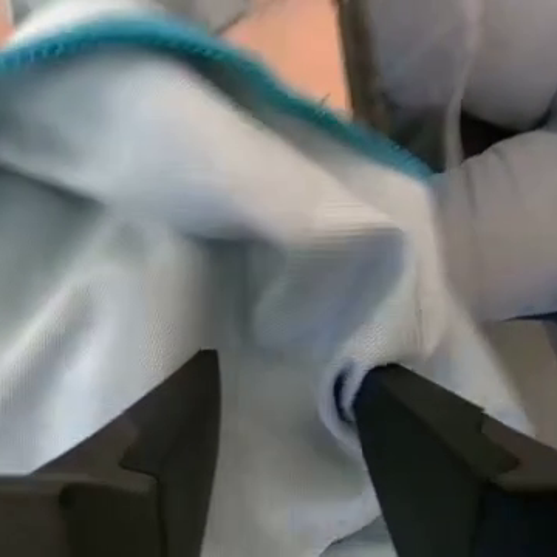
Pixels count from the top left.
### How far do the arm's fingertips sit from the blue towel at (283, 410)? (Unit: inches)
Something like 0.3 inches.

